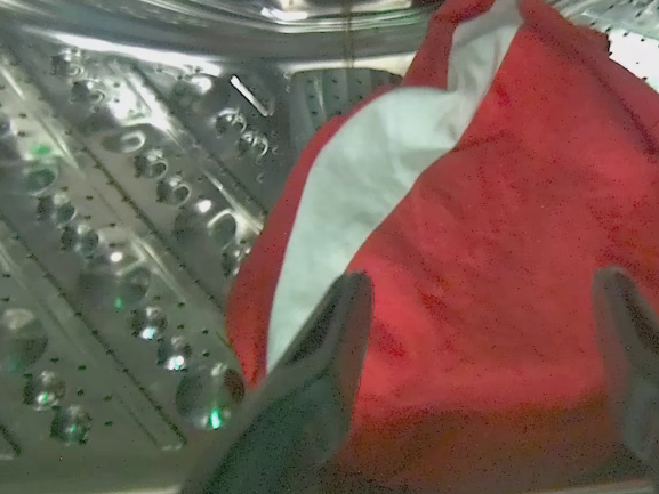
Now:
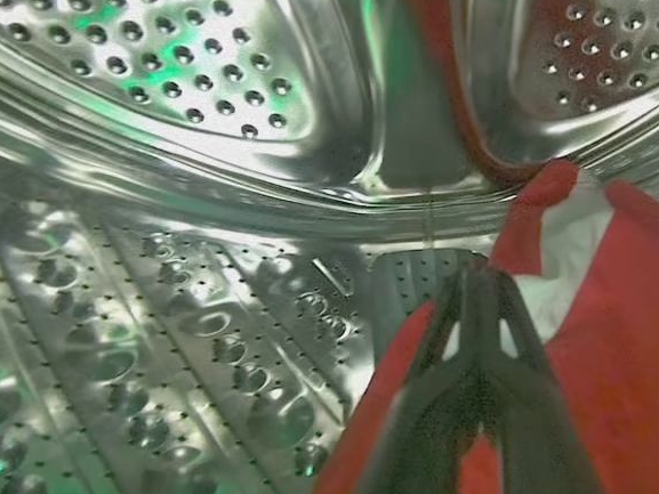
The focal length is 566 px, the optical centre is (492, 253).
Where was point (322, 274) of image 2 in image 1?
[241, 94]
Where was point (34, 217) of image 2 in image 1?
out of view
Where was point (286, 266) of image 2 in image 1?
[204, 86]
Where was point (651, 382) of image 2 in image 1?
[532, 190]
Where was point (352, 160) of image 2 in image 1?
out of view
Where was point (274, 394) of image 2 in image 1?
[200, 207]
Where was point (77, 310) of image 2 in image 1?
out of view
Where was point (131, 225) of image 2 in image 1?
[37, 42]
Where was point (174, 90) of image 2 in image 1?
out of view
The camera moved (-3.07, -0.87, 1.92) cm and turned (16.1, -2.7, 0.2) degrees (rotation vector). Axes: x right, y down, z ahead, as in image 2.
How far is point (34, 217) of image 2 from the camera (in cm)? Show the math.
Match in image 1: out of view, so can't triangulate
Estimated depth ~ 24.4 cm
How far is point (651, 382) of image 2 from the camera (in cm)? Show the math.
Match in image 1: (532, 190)
Lens distortion: small
With the camera's turn undone = (532, 190) rotated by (-16.1, 2.7, -0.2) degrees = (560, 350)
Parallax in x = 560 - 651 = -91 px
Pixels from centre = 560 - 492 = 68 px
Depth = (focal length * move right - pixels from centre * move ahead) / parallax = (566 * (-3.07) - 68 * 1.92) / (-91) = (-1737.62 - 130.56) / (-91) = -1868.18 / (-91) = 20.5 cm
